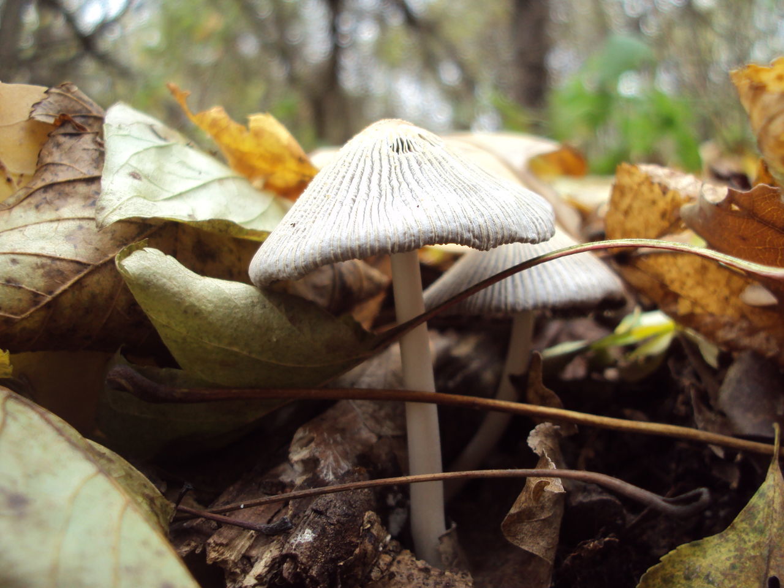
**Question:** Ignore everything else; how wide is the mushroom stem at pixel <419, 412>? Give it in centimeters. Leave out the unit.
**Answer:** 0.4

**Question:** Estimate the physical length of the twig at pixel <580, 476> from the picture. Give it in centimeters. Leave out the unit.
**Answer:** 6.6

